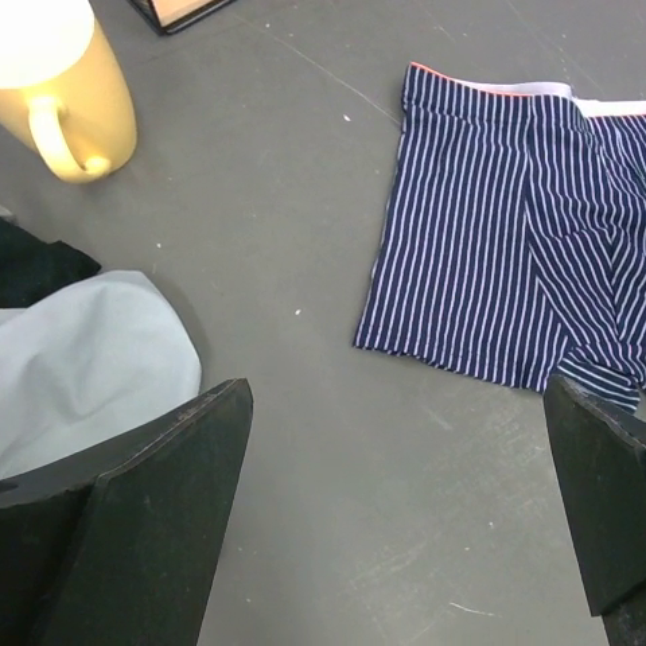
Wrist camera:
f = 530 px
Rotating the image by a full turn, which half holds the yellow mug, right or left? Left
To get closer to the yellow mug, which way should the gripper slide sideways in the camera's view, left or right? Left
